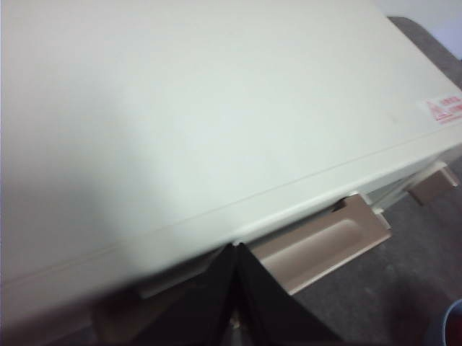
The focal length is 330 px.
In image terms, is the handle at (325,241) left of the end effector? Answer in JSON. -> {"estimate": false}
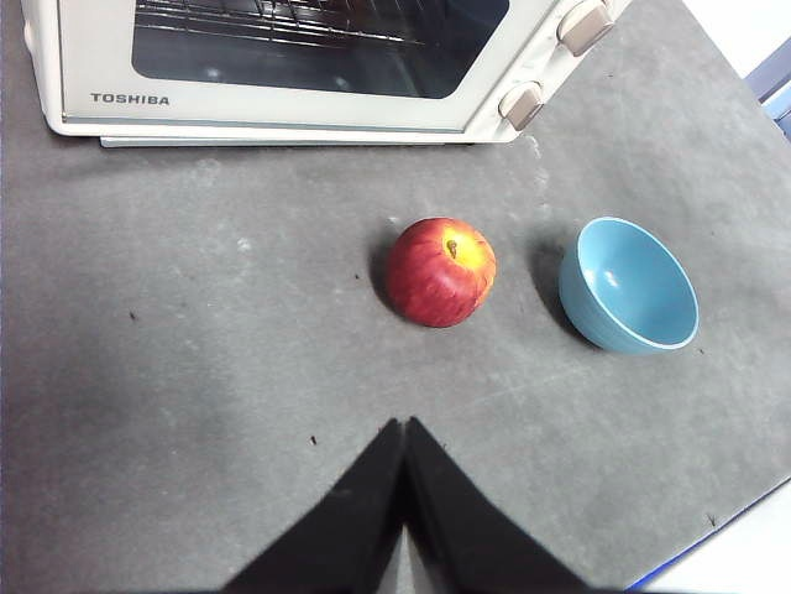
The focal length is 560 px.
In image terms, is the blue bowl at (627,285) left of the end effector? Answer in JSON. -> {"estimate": false}
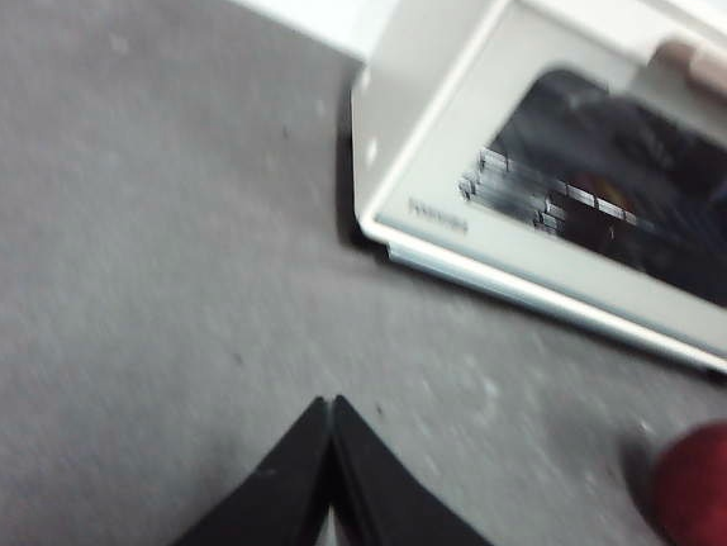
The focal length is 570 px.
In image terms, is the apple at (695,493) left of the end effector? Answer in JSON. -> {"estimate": false}
